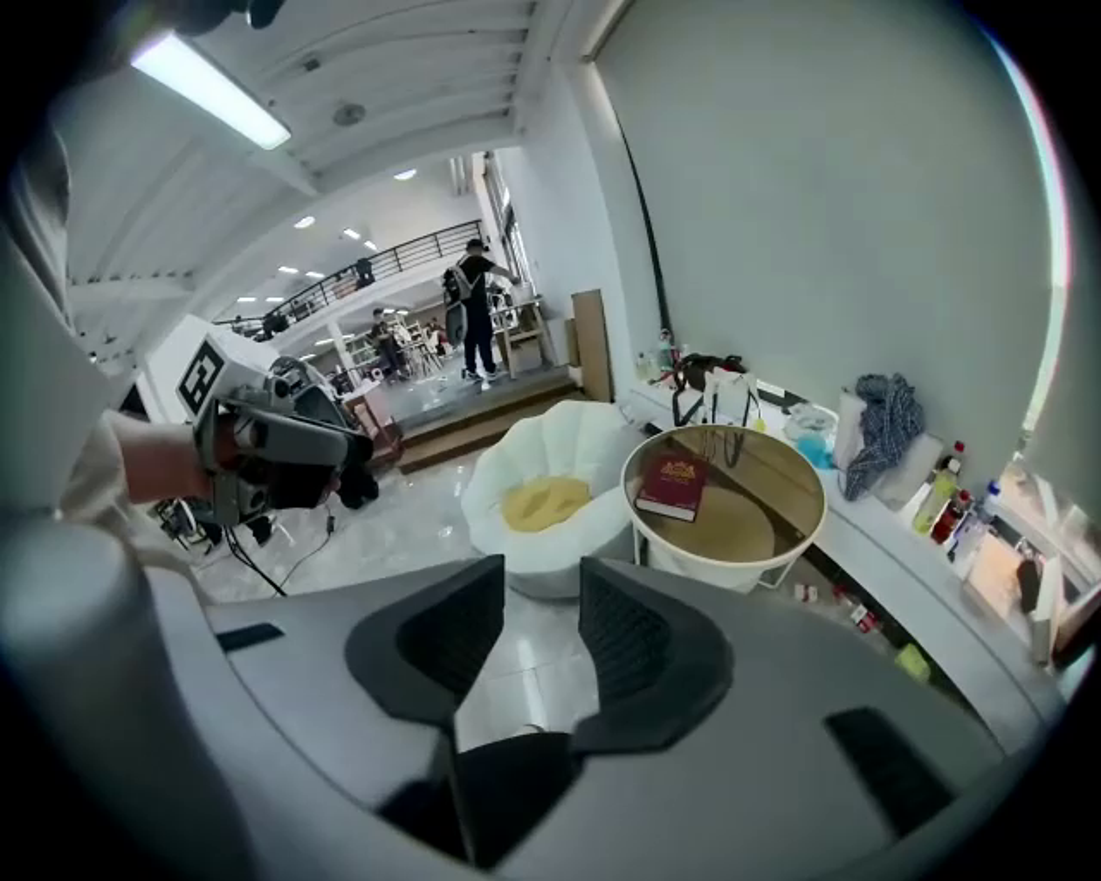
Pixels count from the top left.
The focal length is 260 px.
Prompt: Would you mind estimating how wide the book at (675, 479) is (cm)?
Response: 16 cm.

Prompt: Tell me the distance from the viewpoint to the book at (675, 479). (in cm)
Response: 66 cm.

